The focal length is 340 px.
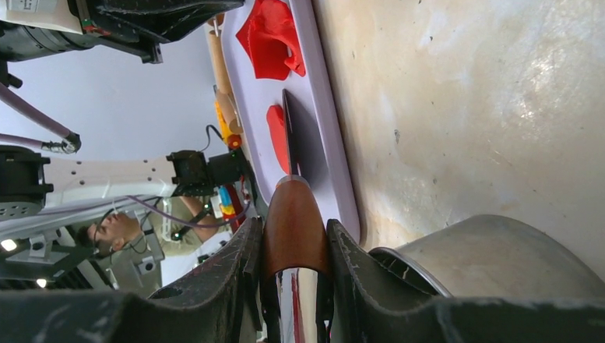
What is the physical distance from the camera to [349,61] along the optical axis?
159 millimetres

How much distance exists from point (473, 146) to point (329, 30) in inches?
4.02

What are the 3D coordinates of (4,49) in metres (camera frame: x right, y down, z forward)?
(-0.247, -0.101, 0.282)

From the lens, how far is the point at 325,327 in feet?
0.331

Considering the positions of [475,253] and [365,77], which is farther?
[365,77]

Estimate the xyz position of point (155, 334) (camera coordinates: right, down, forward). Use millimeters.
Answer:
(-17, 19, 39)

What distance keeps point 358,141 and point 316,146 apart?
0.203ft

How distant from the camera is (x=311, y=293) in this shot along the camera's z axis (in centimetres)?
10.4

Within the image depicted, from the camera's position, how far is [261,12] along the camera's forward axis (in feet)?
0.670

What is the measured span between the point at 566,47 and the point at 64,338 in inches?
3.75

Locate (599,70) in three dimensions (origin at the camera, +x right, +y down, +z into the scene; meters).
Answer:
(0.058, -0.020, 0.064)

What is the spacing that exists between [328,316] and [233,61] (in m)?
0.420

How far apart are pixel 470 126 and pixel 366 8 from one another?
6.7 centimetres

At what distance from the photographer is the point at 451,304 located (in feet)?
0.109

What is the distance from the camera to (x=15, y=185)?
0.463 metres

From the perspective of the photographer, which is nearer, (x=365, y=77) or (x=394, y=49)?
(x=394, y=49)

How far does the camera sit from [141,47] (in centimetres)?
30.1

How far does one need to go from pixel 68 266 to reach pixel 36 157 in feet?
1.991

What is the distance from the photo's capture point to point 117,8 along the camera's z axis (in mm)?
238

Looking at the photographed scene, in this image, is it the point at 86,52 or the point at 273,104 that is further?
the point at 86,52

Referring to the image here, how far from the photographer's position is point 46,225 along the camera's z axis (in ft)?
3.109

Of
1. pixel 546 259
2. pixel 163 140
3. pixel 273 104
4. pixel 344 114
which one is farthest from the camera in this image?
pixel 163 140

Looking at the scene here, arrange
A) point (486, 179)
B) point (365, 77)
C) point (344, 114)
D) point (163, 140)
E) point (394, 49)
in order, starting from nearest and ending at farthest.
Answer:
point (486, 179), point (394, 49), point (365, 77), point (344, 114), point (163, 140)
